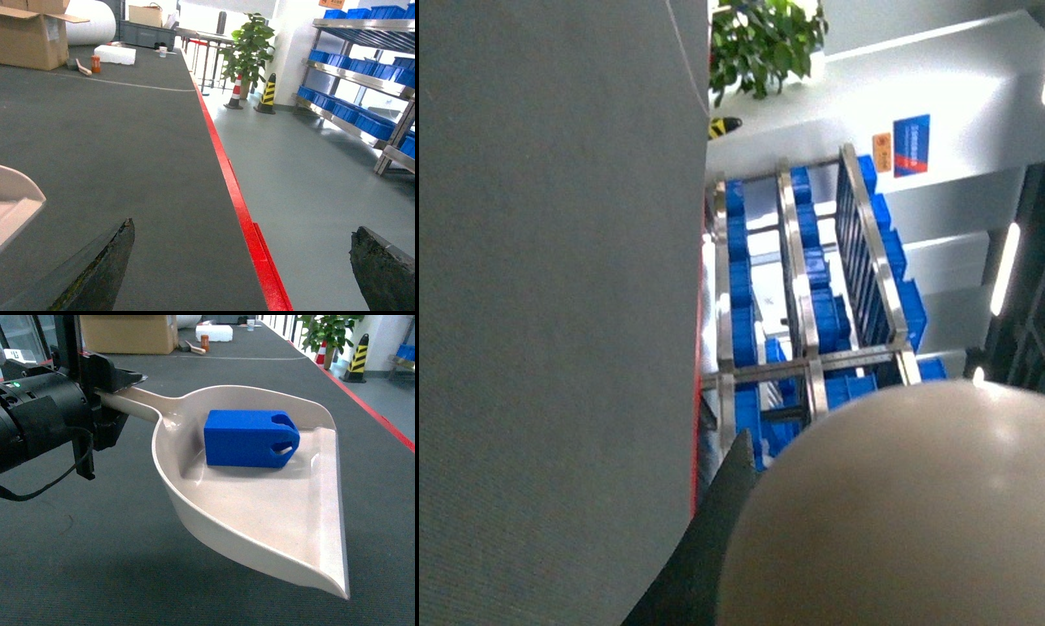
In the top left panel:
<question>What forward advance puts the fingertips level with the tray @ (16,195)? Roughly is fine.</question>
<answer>About 12 cm</answer>
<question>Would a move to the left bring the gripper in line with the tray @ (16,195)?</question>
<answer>Yes</answer>
